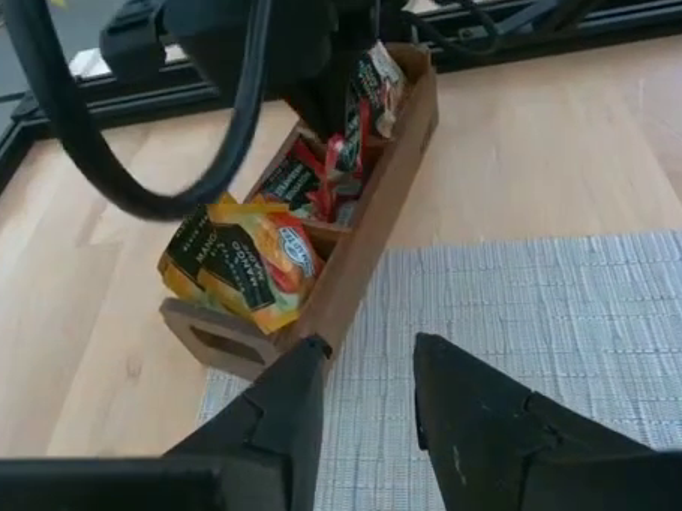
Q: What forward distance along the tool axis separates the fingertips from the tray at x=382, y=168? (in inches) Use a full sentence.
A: Along the gripper's pointing direction, the tray at x=382, y=168 lies ahead of the fingertips by 7.5 in.
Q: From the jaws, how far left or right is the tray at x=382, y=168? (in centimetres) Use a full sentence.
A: The side-to-side move that centers the gripper on the tray at x=382, y=168 is 2.7 cm right.
